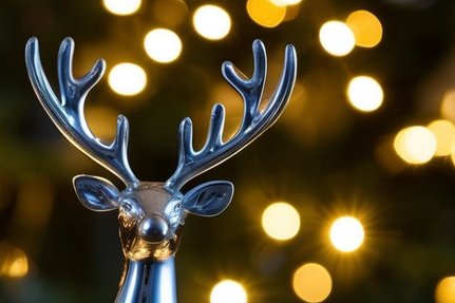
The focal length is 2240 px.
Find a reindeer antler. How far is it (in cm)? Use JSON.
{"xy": [247, 117], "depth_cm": 104.1}
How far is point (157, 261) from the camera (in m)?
1.03
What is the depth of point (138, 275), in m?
1.03
